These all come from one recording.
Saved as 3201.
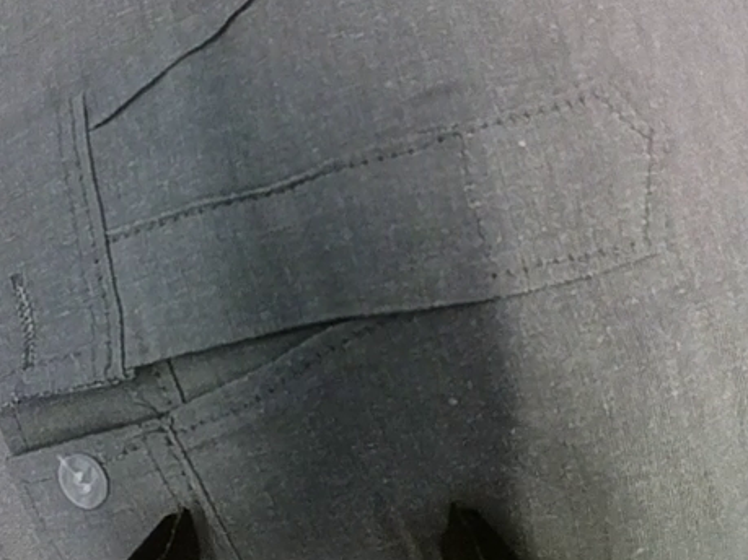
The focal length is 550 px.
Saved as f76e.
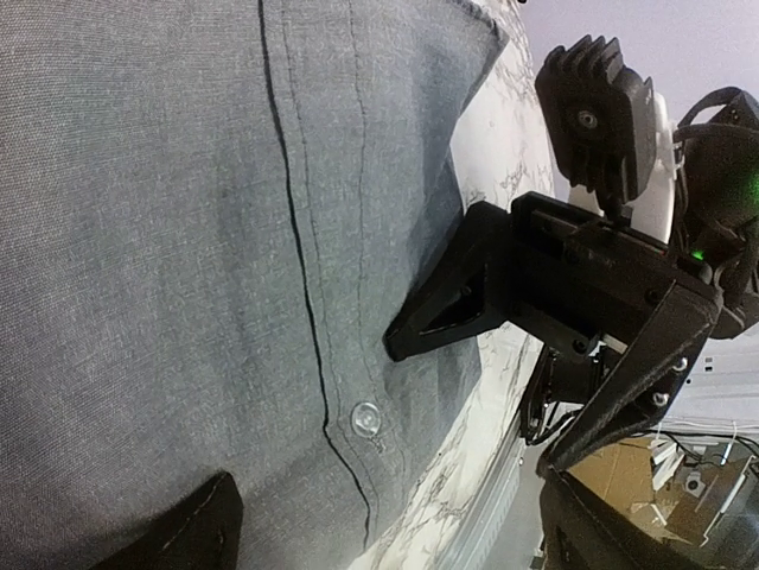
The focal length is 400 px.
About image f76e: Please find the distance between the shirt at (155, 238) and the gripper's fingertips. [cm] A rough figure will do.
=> 8 cm
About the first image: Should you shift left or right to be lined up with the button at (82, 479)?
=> left
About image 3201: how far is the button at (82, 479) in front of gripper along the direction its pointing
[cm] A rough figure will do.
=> 2 cm
